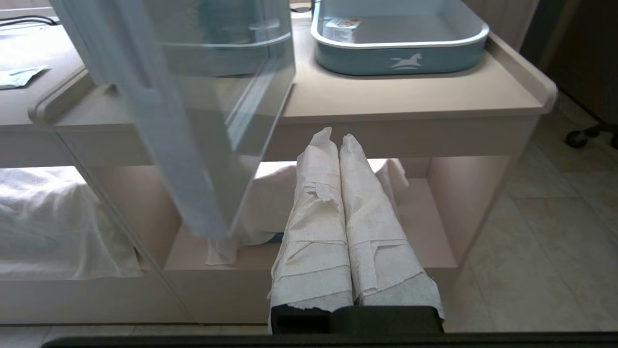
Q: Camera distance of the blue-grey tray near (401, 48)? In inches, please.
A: 22.4 inches
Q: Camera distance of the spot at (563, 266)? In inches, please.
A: 49.4 inches
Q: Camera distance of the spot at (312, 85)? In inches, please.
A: 23.3 inches
